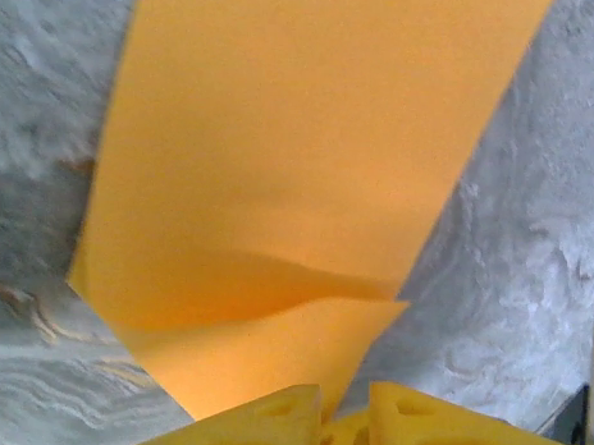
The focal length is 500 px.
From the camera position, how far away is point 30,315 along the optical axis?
0.090 meters

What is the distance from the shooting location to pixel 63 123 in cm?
7.8

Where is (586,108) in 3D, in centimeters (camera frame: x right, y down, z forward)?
(10.7, -4.2, 17.7)

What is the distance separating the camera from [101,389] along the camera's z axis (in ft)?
0.351

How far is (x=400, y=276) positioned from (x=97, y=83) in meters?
0.105

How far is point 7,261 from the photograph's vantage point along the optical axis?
0.083 m

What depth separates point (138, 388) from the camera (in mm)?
113

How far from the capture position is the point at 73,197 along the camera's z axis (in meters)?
0.084

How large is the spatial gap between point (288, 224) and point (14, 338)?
0.057 m

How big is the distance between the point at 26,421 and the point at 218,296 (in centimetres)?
4.3

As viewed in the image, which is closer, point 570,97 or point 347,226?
point 347,226

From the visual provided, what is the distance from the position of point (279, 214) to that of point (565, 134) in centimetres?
12.4

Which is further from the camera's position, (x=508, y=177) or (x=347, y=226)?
(x=508, y=177)

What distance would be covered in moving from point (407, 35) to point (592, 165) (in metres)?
0.142

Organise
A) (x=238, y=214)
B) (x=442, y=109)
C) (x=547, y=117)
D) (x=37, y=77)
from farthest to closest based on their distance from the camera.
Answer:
(x=547, y=117) → (x=442, y=109) → (x=238, y=214) → (x=37, y=77)

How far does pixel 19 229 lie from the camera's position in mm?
82

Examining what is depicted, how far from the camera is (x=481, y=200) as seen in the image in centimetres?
16.3

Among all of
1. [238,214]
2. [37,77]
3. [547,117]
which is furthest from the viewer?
[547,117]

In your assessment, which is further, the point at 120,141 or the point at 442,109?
the point at 442,109

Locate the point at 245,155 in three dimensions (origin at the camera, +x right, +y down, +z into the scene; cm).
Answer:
(-1.0, -1.3, 10.0)

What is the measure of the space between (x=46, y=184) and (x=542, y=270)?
21.6 centimetres

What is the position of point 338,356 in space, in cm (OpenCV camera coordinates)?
(1.2, 3.9, 14.7)

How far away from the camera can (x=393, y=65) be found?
0.111 metres
